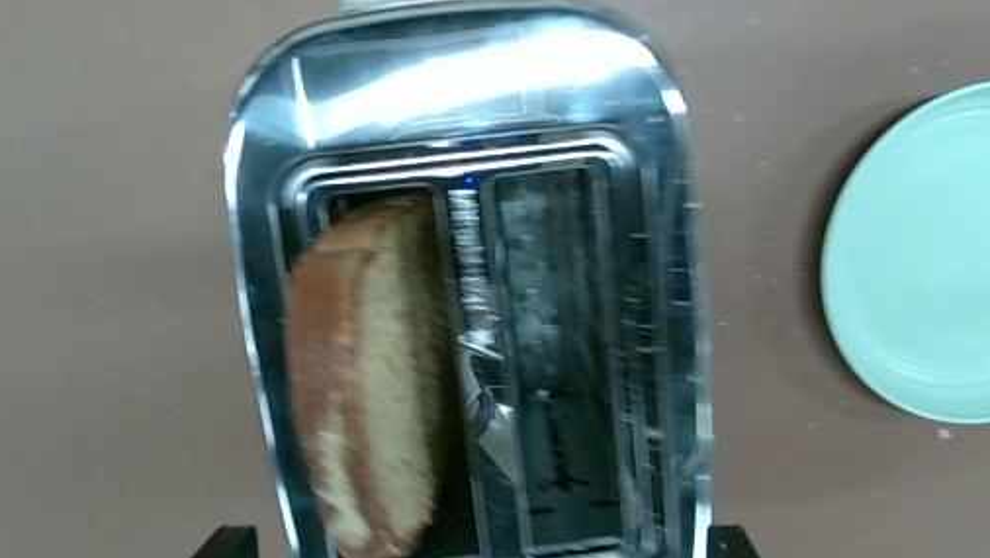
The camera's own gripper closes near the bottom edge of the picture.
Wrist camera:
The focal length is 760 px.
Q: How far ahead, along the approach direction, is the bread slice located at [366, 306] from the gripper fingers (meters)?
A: 0.056
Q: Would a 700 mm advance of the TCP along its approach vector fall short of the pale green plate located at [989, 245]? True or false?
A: False.
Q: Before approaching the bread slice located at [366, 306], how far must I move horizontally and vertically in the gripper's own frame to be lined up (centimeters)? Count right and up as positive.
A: (-3.7, 4.3)
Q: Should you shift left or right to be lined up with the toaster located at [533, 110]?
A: right
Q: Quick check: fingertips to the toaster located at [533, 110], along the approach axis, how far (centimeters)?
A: 8.0
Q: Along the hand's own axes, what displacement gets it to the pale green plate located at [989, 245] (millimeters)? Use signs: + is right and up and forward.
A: (277, 43, 281)
